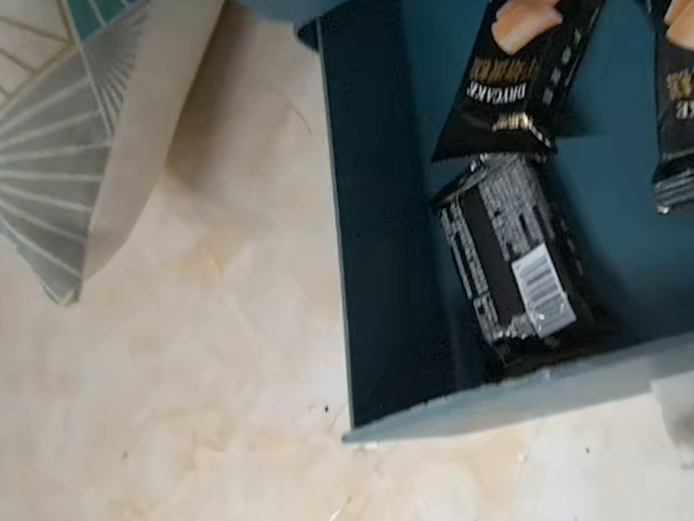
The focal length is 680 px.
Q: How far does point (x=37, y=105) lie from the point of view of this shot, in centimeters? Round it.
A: 30
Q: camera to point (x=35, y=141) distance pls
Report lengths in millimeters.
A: 304
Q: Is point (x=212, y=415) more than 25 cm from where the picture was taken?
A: yes
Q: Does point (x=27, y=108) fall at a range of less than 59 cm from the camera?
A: yes
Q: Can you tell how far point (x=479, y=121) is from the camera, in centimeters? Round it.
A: 24
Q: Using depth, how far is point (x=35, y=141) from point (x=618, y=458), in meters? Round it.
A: 0.26
